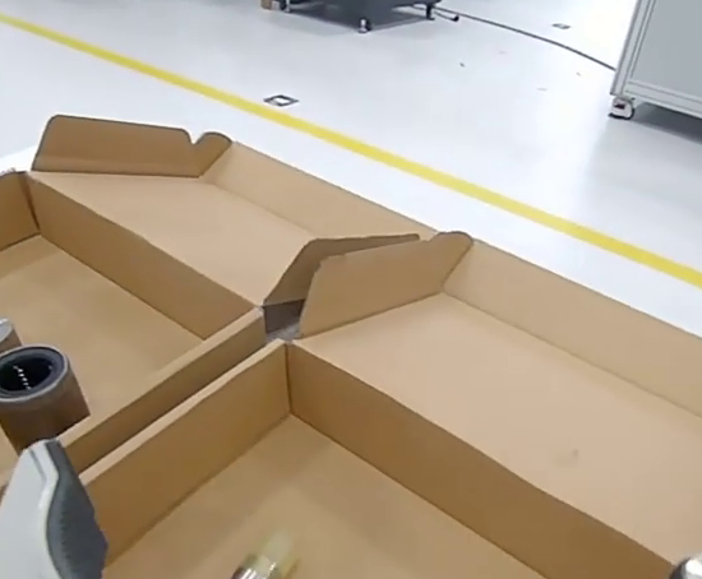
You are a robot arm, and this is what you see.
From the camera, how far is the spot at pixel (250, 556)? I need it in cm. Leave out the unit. 33.2
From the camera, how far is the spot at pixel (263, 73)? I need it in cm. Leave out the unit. 281.1
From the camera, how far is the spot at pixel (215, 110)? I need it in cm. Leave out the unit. 244.6
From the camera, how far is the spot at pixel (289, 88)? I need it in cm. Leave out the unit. 267.6
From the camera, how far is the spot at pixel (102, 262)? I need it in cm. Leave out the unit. 57.0
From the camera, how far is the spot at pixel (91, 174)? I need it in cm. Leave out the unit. 64.5
